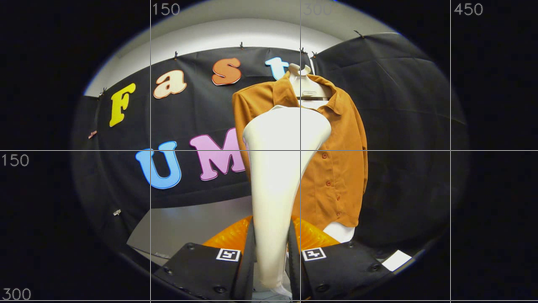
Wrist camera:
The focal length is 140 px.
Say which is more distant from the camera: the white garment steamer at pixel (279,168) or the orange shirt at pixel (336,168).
the orange shirt
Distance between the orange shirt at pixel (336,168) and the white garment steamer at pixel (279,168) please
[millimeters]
348 millimetres
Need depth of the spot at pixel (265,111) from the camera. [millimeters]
334 millimetres
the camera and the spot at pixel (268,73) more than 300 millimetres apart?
yes
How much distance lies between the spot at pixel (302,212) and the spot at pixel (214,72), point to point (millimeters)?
1028 millimetres
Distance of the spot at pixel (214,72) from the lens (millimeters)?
705 millimetres
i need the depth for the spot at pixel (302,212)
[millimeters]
380 millimetres
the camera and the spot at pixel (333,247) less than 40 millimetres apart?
no
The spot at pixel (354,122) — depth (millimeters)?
413 millimetres
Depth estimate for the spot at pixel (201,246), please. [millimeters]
62 millimetres
